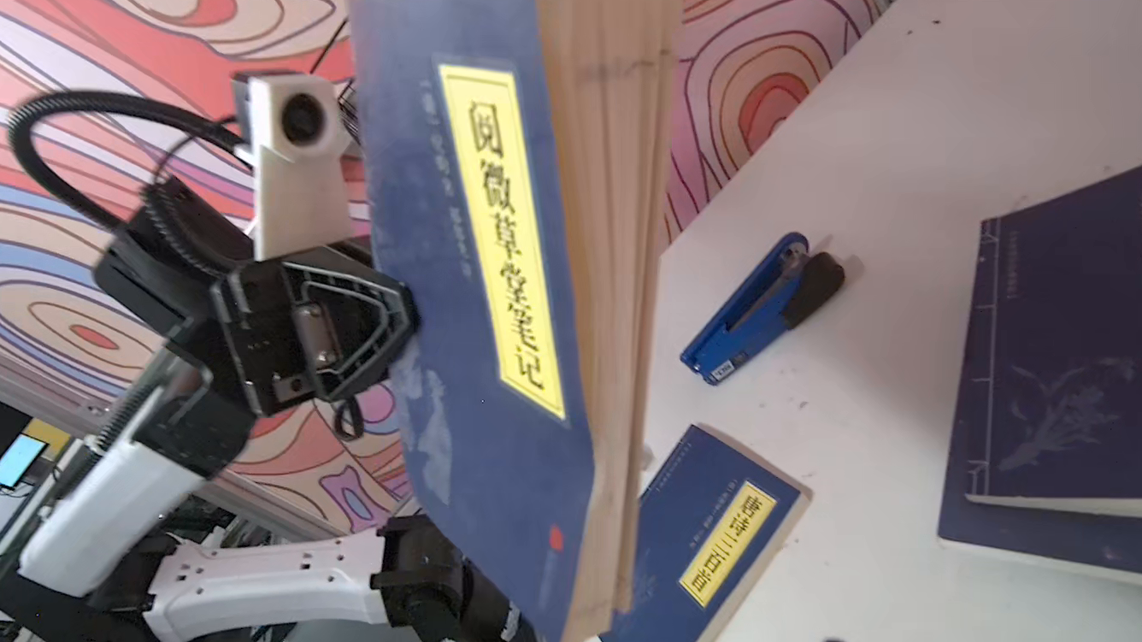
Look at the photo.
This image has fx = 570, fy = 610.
1. Would the navy book need a longer hook than the stapler to pull it in to the camera?
[A] no
[B] yes
A
2. In pixel coordinates, is x of the stapler minus x of the navy book negative or positive?
[A] negative
[B] positive
B
3. With one ping from a sonar on the camera, would it pick up the echo off the navy book before the one off the stapler?
[A] no
[B] yes
B
4. After rotating the image 180 degrees, does the stapler appear to the left of the navy book?
[A] no
[B] yes
B
